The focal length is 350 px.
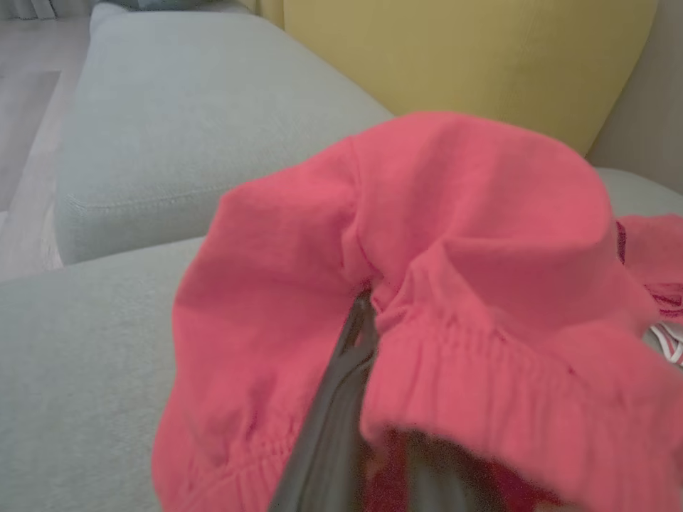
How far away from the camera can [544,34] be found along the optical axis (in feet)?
1.46

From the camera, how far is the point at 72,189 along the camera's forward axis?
454mm

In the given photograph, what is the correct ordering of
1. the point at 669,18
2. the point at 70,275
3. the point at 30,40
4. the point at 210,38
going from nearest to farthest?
1. the point at 70,275
2. the point at 669,18
3. the point at 210,38
4. the point at 30,40

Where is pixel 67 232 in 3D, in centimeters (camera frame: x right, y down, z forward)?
(-32.7, -2.8, 44.7)

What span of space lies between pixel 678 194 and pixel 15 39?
3.24m

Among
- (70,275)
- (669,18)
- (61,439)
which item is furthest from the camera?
(669,18)

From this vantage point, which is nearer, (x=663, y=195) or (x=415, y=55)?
(x=663, y=195)

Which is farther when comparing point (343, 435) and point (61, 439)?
point (61, 439)

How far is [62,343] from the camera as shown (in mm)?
242

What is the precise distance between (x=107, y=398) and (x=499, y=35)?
1.958 ft

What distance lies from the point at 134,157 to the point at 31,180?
0.86 metres

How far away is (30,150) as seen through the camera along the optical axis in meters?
1.20

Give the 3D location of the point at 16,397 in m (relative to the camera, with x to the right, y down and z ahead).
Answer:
(-0.190, 0.083, 0.212)

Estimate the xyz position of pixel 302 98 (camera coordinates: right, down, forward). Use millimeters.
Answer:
(-68, -279, 637)

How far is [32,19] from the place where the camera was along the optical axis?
8.542 feet

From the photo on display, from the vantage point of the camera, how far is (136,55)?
773mm

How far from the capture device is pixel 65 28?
2.45 m

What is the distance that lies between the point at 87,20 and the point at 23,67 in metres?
1.14

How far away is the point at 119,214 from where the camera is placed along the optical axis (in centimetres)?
43.7

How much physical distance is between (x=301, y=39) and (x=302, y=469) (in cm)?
132.8

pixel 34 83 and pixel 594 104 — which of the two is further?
pixel 34 83

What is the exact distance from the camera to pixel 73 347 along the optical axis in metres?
0.24

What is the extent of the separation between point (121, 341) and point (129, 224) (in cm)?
24.1
